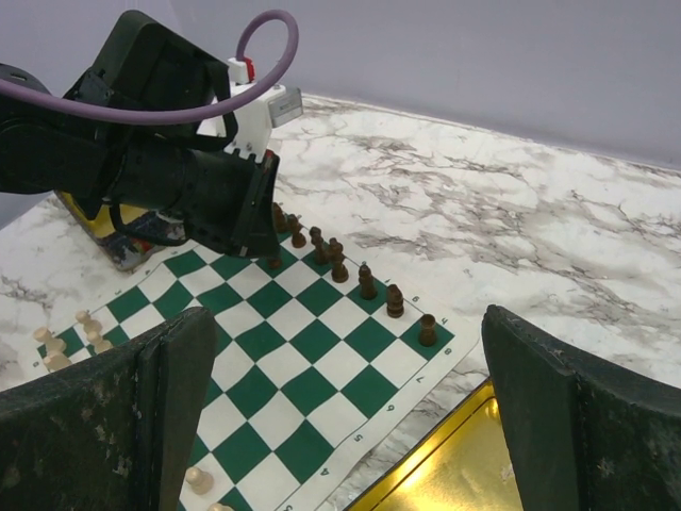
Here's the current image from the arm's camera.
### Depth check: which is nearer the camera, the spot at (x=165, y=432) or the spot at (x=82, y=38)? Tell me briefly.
The spot at (x=165, y=432), by the look of it.

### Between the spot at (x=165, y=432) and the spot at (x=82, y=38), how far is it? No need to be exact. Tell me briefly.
Around 76cm.

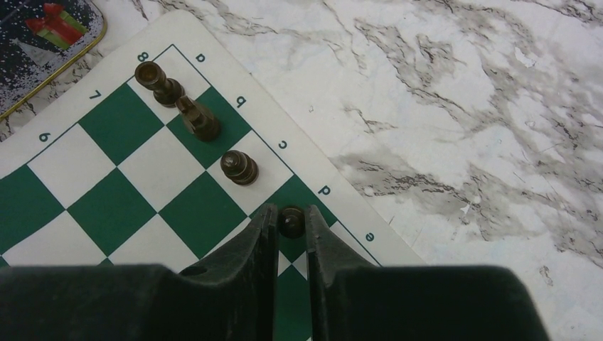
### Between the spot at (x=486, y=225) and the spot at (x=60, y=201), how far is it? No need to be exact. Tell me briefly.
Around 25cm.

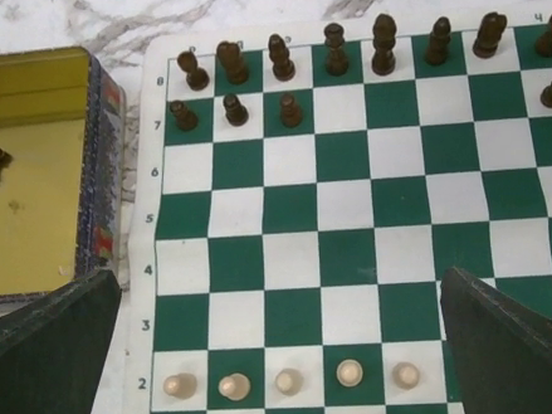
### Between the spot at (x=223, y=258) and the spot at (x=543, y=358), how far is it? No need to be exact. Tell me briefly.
Around 29cm.

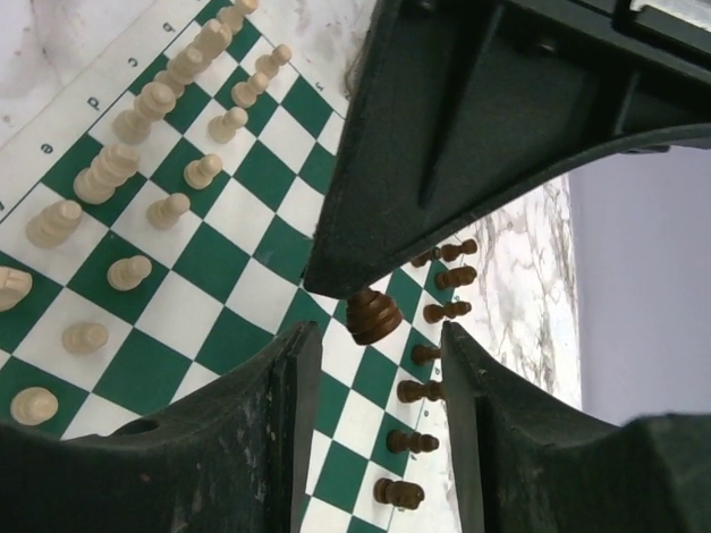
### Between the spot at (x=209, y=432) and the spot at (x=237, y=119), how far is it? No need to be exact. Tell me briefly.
Around 26cm.

